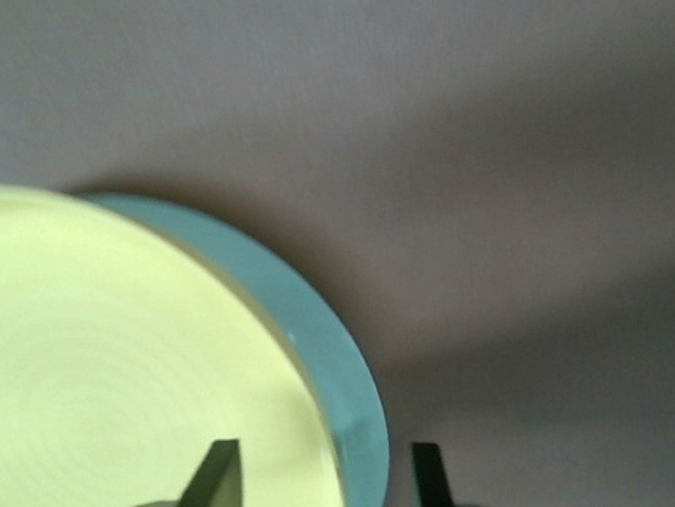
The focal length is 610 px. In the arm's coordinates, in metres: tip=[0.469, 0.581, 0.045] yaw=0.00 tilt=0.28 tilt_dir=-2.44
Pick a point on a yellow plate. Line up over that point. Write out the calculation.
Yellow plate: pixel (59, 362)
Going straight down, the gripper lands at: (361, 401)
Error right in the image ≈ -0.103 m
Error up in the image ≈ 0.010 m
Image right, in the arm's axes = (cos(yaw), sin(yaw)) = (cos(0.00), sin(0.00)) = (1.000, 0.000)
Image up, in the arm's axes = (-sin(yaw), cos(yaw)) = (0.000, 1.000)
Move = error right · image right + error up · image up = -0.103 · (1.000, 0.000) + 0.010 · (0.000, 1.000) = (-0.103, 0.010) m
New position = tip + move = (0.469, 0.581) + (-0.103, 0.010) = (0.366, 0.591) m
Distance to move = √((-0.103)² + 0.010²) = 0.103 m
Lined up before the move (within 0.02 m)? 0.103 ≥ 0.02, so no
